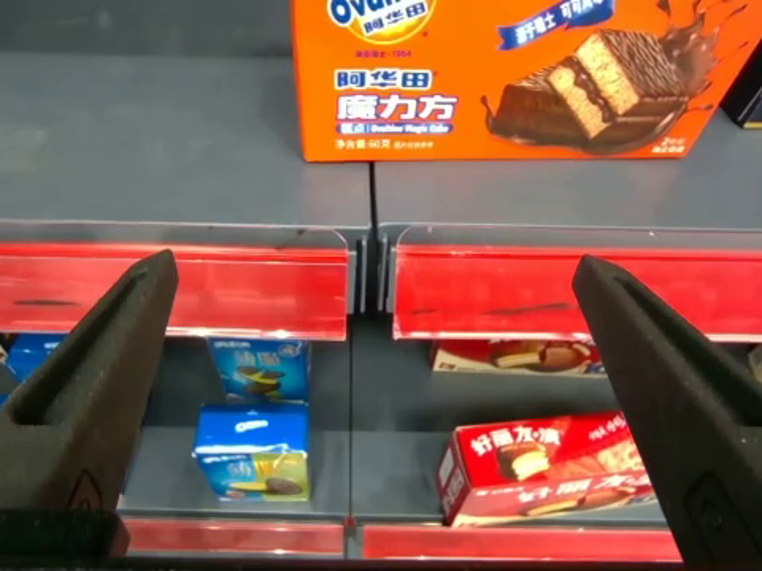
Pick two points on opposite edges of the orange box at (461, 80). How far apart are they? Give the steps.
Real size: about 17.4 cm
Endpoints: (297, 80), (732, 80)
Size in the image = 732 - 297 = 435 px
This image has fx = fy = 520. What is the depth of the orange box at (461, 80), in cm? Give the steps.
Distance = focal length * real size / size in the image = 520 * 17.4 / 435 = 20.8 cm
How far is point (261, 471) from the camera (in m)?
0.474
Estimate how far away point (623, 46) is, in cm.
19.5
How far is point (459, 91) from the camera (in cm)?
20.8
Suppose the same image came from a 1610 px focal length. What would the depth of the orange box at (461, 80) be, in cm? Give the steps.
Distance = focal length * real size / size in the image = 1610 * 17.4 / 435 = 64.4 cm
